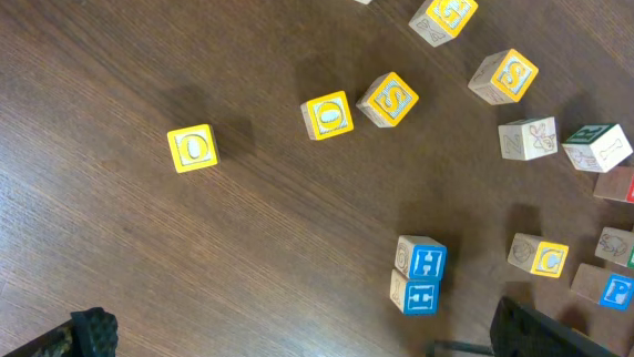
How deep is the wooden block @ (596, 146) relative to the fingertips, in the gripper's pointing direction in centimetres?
21.9 cm
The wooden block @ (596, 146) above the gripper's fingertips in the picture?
yes
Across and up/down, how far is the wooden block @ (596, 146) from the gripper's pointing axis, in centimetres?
right: 25.6 cm and down: 2.0 cm
